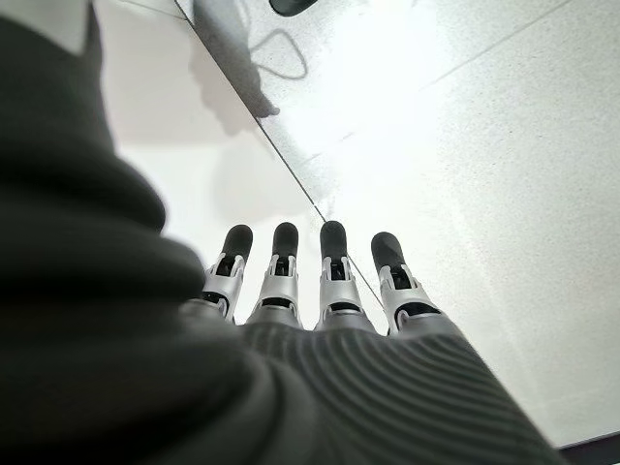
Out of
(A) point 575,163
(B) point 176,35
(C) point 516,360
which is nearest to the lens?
(B) point 176,35

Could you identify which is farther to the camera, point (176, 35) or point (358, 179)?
point (358, 179)

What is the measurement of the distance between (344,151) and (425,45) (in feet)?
0.689

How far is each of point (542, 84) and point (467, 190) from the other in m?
0.205

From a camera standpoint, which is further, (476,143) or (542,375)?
(542,375)

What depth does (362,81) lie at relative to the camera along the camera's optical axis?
0.507 meters

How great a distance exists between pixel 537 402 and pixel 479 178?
0.797 metres

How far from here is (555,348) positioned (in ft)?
2.479

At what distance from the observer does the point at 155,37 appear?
0.331m

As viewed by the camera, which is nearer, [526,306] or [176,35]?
[176,35]

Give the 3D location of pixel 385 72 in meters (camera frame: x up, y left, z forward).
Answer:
(0.280, -0.171, 0.495)

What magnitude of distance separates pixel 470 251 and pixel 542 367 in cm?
46.7

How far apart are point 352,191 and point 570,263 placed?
0.516m

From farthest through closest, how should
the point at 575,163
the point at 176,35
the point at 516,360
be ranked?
the point at 516,360 → the point at 575,163 → the point at 176,35

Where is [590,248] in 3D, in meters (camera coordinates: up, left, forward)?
(-0.028, -0.655, 0.609)

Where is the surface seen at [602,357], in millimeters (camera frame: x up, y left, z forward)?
(-329, -849, 747)

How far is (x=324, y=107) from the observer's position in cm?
53.7

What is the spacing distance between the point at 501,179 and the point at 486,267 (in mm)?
218

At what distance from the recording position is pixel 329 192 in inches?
24.54

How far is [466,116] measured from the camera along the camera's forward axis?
1.697 ft

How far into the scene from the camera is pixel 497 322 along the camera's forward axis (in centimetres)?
74.3

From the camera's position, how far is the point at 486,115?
51.1cm

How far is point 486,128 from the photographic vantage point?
52.3 cm
